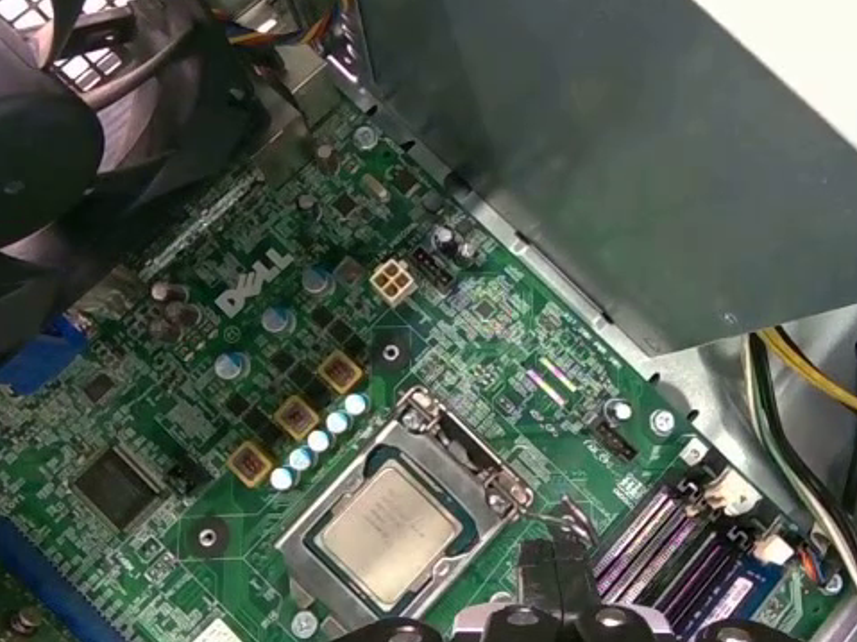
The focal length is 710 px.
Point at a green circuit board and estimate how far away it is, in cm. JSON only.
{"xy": [482, 335], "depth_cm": 22.4}
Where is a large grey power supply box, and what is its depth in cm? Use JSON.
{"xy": [759, 84], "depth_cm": 9.6}
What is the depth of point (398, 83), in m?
0.213
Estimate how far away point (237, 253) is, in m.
0.221
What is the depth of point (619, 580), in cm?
21.1
